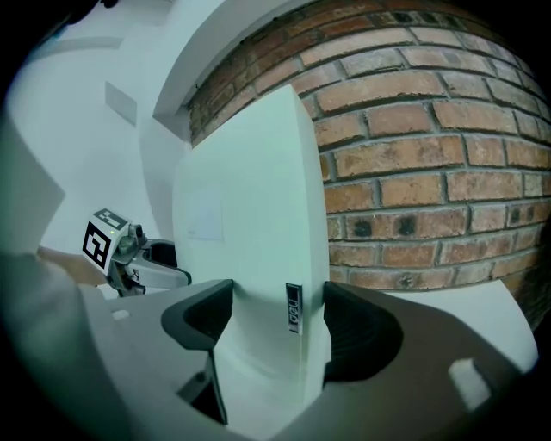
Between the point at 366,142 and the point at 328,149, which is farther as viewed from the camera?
the point at 328,149

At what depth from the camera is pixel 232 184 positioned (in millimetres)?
86

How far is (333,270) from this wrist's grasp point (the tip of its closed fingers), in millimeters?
211

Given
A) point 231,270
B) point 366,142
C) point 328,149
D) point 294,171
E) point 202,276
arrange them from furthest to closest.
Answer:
point 328,149 → point 366,142 → point 202,276 → point 231,270 → point 294,171

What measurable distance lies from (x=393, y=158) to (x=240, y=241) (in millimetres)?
240

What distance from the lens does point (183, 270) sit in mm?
137

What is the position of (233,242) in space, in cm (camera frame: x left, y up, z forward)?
(3.3, -1.8, 9.3)

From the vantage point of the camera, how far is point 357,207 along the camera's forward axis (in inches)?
8.01

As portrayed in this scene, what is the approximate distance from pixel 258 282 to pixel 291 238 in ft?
0.129

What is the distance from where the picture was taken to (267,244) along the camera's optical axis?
3.02 inches

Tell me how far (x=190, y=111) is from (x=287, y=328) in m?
0.690

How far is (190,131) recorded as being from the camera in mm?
407

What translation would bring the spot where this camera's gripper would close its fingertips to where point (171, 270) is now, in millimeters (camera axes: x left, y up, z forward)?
(142, -19, 39)

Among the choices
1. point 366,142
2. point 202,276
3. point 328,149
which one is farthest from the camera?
point 328,149

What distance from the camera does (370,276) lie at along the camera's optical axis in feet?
0.719

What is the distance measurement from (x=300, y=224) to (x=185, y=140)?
23.58 inches

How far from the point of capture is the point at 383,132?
145mm

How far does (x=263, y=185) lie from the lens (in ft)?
0.245

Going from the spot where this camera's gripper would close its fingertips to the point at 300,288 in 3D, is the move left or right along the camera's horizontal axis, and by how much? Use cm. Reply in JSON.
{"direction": "right", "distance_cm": 1.9}

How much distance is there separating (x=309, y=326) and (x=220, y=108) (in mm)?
490

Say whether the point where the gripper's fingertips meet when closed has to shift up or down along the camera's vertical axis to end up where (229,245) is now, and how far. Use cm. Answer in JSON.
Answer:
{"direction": "up", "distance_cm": 3.2}

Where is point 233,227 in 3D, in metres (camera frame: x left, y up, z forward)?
(0.032, -0.007, 0.091)

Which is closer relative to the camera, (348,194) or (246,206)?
(246,206)

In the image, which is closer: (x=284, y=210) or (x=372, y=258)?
(x=284, y=210)

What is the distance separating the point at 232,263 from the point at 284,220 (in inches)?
2.23

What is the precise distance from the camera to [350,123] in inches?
6.61

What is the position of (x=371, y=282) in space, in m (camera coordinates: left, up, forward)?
(-0.195, -0.133, 0.220)
